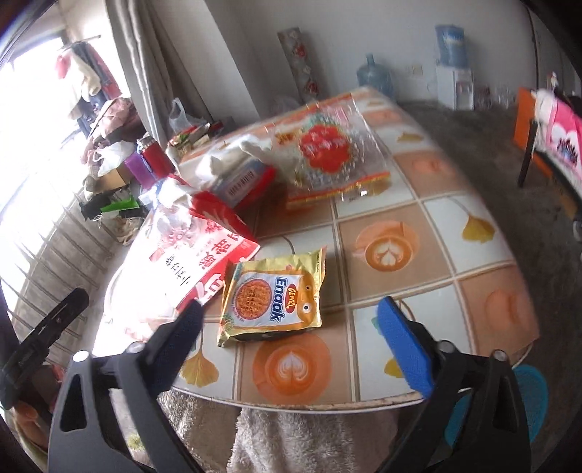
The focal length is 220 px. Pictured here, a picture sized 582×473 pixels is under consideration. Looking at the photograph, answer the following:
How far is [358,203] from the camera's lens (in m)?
0.249

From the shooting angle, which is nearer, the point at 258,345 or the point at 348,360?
the point at 348,360

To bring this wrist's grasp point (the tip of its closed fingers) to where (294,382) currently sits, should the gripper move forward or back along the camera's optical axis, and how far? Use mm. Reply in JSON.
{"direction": "forward", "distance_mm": 24}

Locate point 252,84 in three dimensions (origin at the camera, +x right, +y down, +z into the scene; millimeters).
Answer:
(-220, -949, 1108)

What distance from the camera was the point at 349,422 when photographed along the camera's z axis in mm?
149

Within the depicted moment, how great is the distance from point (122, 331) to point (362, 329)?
1.045 feet

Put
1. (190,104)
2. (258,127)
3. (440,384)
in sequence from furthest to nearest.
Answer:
(190,104) > (258,127) > (440,384)

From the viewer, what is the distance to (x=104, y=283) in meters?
1.240

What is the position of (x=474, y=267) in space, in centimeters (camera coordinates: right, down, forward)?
(16.5, 2.4, 14.6)

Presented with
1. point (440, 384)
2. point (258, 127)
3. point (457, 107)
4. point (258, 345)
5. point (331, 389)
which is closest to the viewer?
point (440, 384)

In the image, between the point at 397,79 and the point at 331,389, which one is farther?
the point at 397,79

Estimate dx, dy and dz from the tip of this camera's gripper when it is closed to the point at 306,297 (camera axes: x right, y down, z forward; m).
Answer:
(0.015, 0.014, 0.062)

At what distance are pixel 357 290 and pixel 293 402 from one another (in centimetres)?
10.9

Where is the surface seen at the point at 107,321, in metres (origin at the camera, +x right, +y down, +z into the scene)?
(-0.300, 0.135, 0.263)

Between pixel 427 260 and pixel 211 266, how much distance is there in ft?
0.764

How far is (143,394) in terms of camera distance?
4.4 centimetres

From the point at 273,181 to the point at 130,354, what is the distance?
0.250m

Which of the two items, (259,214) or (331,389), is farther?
(259,214)

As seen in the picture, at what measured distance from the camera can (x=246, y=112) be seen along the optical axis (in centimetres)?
115.4

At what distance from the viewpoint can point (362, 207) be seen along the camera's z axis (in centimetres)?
24.3

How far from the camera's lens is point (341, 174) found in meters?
0.262

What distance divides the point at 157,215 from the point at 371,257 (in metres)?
0.276

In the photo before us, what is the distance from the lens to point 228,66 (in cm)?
92.1

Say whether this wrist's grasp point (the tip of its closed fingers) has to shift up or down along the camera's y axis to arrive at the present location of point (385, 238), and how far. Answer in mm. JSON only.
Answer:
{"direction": "up", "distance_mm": 39}

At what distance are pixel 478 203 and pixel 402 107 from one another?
5.792 ft

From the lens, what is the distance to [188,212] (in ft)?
0.666

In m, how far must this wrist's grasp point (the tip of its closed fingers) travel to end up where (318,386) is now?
0.081
